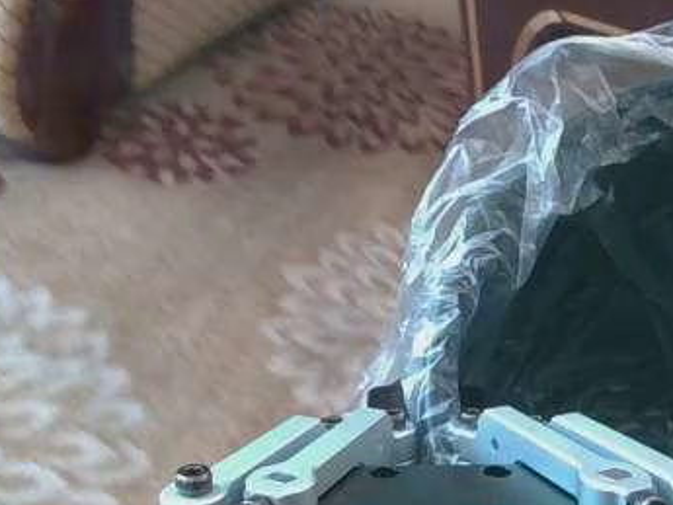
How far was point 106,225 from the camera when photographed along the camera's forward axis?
91.8 centimetres

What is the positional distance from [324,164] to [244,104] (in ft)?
0.63

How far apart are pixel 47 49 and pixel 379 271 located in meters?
0.45

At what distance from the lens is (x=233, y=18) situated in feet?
4.14

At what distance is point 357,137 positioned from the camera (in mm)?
1168

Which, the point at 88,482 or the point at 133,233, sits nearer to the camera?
the point at 88,482

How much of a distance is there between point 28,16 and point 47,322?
335mm

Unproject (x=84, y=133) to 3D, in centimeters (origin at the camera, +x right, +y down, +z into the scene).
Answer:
(-31.8, -15.2, 98.9)

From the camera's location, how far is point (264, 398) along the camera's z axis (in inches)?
29.42

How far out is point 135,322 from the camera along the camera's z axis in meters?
0.80

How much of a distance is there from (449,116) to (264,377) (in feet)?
2.16

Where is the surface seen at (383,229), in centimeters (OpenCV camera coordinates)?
(6.1, -3.0, 99.1)

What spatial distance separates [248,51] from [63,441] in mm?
841

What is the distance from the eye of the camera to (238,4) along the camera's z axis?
4.134 feet

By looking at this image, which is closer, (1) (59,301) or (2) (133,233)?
(1) (59,301)

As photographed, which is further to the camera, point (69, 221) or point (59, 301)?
point (69, 221)

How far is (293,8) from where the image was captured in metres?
1.52

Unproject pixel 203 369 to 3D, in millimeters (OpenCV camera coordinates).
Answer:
(-129, 114, 766)

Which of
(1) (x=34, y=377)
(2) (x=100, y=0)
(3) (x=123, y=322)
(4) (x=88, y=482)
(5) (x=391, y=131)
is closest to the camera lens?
(4) (x=88, y=482)

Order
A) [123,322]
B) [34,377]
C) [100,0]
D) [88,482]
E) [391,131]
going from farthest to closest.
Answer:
[391,131] > [100,0] > [123,322] > [34,377] > [88,482]

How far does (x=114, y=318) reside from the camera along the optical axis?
801mm

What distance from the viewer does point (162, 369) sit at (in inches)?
29.88

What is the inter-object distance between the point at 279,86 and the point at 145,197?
37.9 cm
